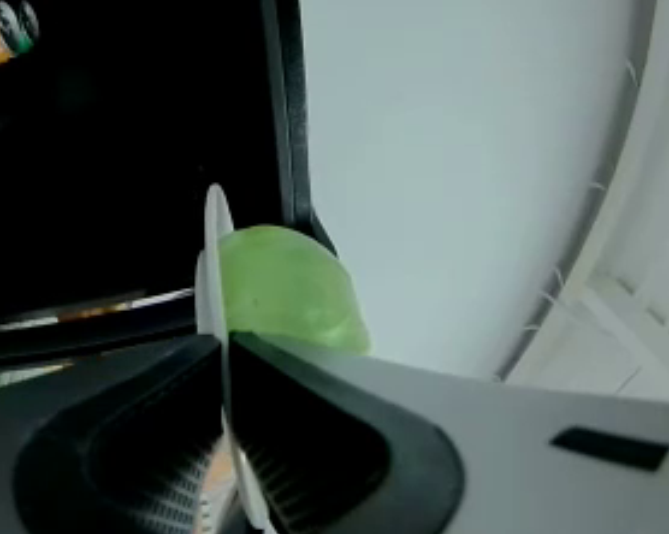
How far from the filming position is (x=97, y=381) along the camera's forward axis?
0.067 m

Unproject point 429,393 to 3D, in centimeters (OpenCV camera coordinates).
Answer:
(2.0, 2.6, 8.1)

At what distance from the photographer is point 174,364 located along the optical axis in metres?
0.085

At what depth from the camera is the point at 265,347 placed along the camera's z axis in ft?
0.328

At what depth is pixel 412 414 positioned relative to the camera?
7.2 centimetres

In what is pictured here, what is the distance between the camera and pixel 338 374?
0.088m

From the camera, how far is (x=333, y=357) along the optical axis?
9.6cm

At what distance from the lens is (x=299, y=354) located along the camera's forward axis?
96 millimetres

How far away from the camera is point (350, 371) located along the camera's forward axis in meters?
0.090
